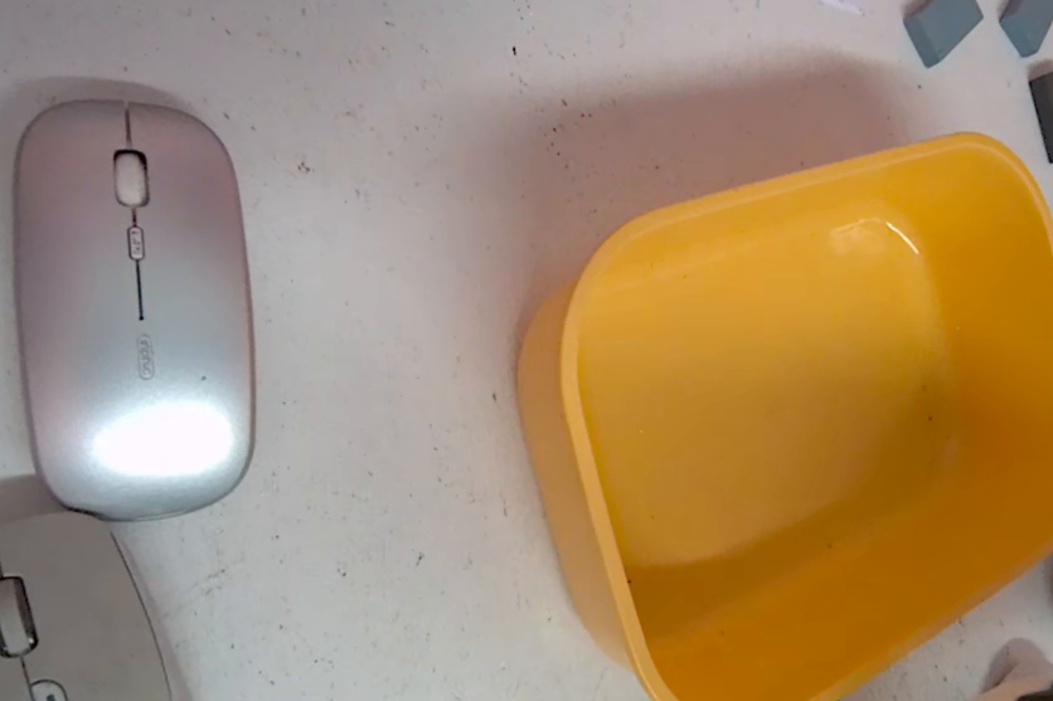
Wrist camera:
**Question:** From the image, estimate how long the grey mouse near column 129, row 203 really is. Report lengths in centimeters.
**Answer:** Approx. 11.0 centimeters

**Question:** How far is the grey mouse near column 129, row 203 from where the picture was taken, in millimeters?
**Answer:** Approx. 231 millimeters

